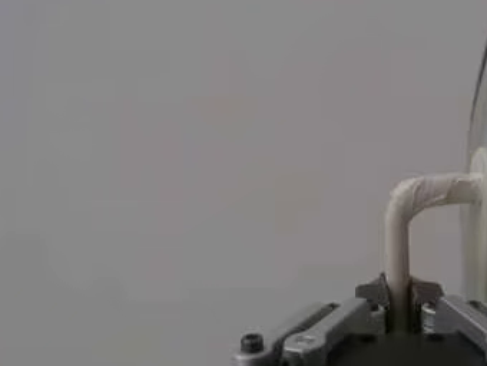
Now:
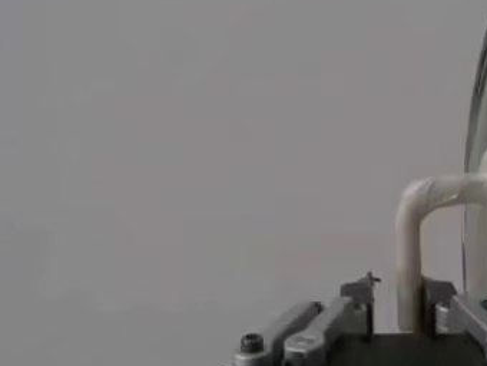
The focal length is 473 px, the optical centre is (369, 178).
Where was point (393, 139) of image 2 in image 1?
[446, 141]
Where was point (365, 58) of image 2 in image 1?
[425, 60]
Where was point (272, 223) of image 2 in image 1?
[323, 214]
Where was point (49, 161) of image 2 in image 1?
[113, 137]
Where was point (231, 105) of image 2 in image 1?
[291, 96]
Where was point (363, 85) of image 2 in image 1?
[420, 86]
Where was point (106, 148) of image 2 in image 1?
[168, 129]
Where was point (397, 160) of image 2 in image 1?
[449, 161]
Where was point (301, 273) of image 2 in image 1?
[347, 265]
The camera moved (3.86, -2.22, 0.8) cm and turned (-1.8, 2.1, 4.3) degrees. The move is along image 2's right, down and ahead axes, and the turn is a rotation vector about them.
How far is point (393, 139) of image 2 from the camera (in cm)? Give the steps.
Match in image 1: (446, 141)
Lens distortion: small
Corrected for the turn = (446, 141) rotated by (1.8, -2.1, -4.3) degrees = (425, 121)
Parallax in x = 425 - 393 = 32 px
Pixels from centre = 425 - 369 = 56 px
Depth = (focal length × move right - pixels from centre × move ahead) / parallax = (473 × 3.86 - 56 × 0.8) / 32 = (1825.78 - 44.8) / 32 = 1780.98 / 32 = 55.7 cm
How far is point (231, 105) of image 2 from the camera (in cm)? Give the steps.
Match in image 1: (291, 96)
Lens distortion: small
Corrected for the turn = (291, 96) rotated by (1.8, -2.1, -4.3) degrees = (266, 87)
Parallax in x = 266 - 231 = 35 px
Pixels from centre = 266 - 369 = -103 px
Depth = (focal length × move right - pixels from centre × move ahead) / parallax = (473 × 3.86 - (-103) × 0.8) / 35 = (1825.78 - (-82.4)) / 35 = 1908.18 / 35 = 54.5 cm
